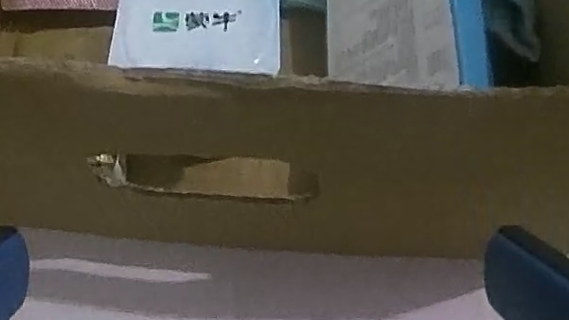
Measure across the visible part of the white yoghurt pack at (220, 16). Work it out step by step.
True size ≈ 6.3 cm
Endpoints: (116, 12), (280, 19)
Size in the image = sqrt((280 - 116)^2 + (19 - 12)^2) = 164 px
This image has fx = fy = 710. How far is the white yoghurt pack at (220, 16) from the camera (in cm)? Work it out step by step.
Depth = focal length * true size / size in the image = 710 * 6.3 / 164 = 27.3 cm
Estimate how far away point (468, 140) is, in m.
0.197
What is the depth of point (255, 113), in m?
0.193
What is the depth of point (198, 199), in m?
0.243
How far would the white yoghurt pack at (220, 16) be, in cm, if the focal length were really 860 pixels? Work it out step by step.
Depth = focal length * true size / size in the image = 860 * 6.3 / 164 = 33.0 cm
